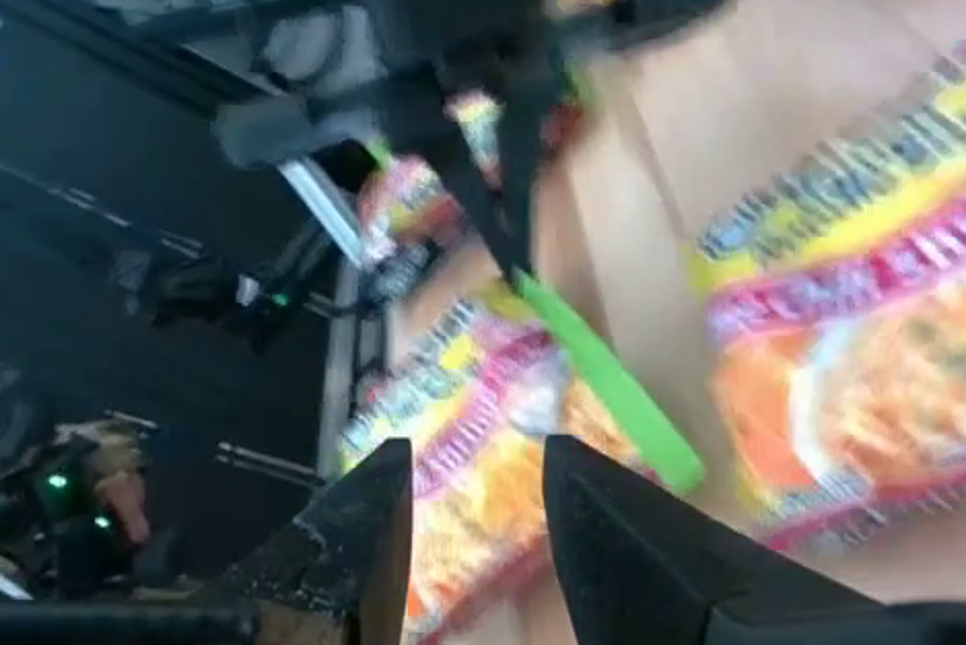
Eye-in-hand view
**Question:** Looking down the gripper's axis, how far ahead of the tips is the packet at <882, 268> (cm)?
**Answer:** About 5.5 cm along the axis.

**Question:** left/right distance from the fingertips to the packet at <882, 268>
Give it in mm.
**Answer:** Just about 100 mm to the right.

